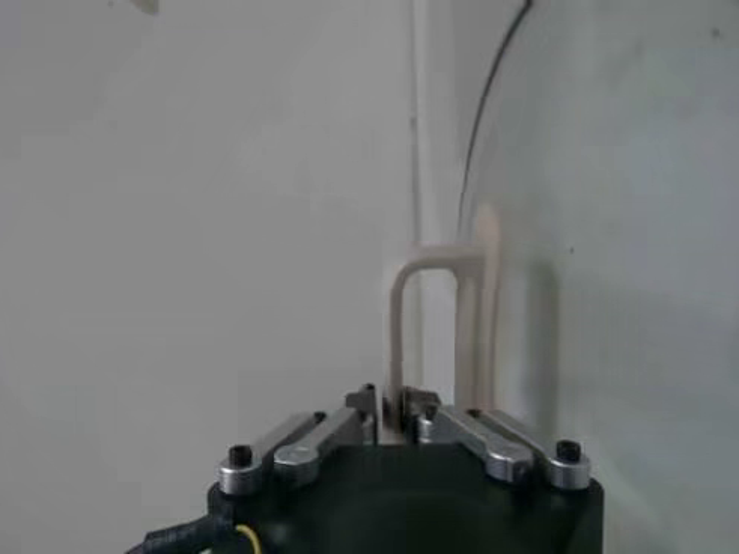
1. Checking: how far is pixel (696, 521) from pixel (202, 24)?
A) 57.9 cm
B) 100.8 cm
A
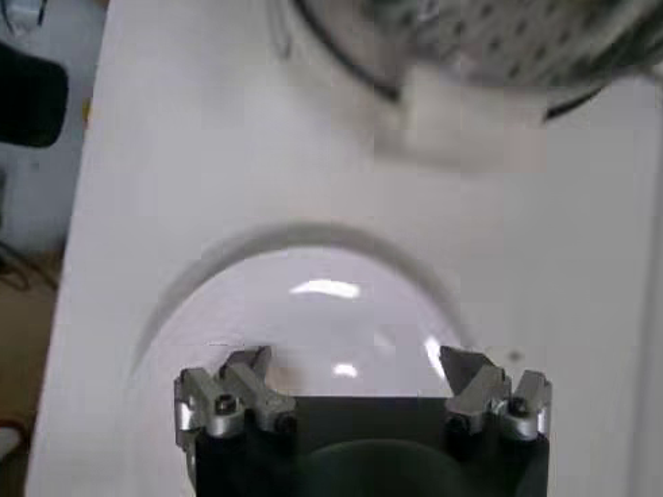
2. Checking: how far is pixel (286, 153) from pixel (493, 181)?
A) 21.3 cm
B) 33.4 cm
A
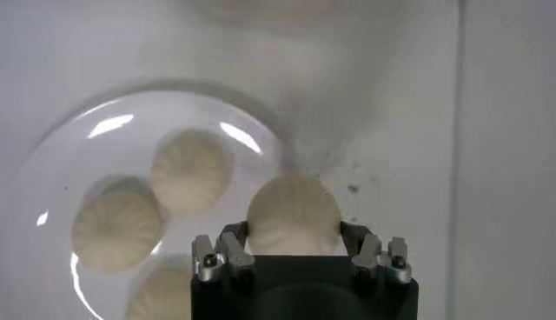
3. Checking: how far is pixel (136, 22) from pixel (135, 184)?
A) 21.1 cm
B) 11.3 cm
A
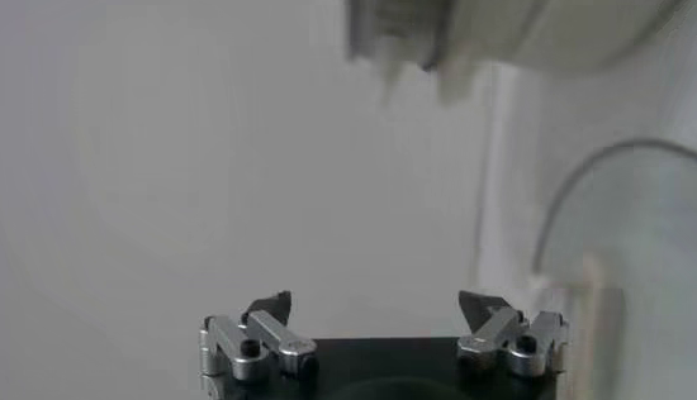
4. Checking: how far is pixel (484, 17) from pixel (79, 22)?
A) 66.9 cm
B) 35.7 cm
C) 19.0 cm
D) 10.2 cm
A
